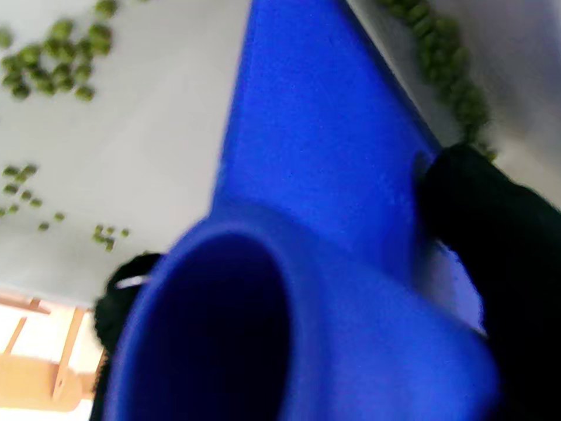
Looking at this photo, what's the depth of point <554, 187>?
15.1 cm
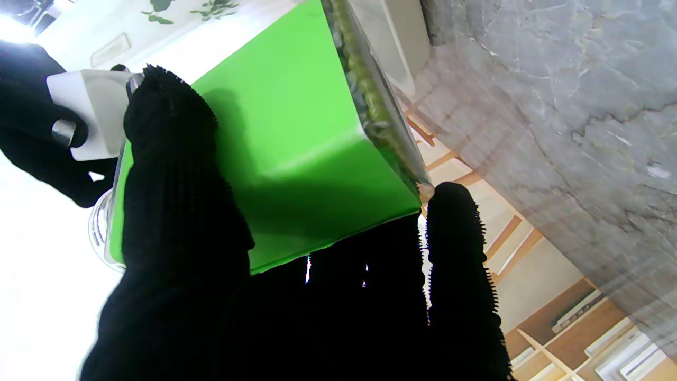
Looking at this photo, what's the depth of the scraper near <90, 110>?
19.2 cm
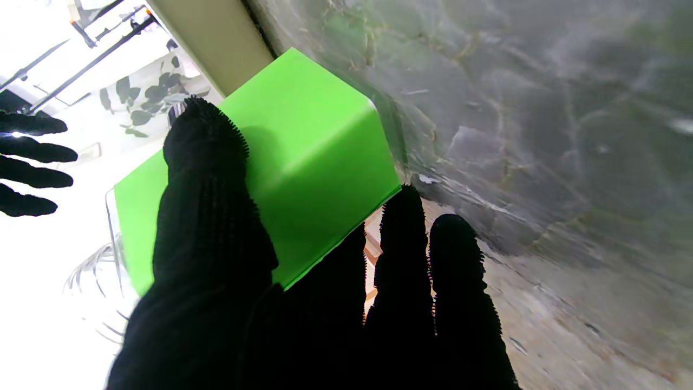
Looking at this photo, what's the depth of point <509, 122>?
6.3 cm
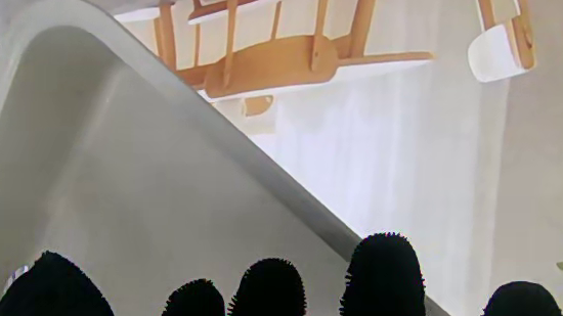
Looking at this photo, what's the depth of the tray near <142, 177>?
24.1 cm
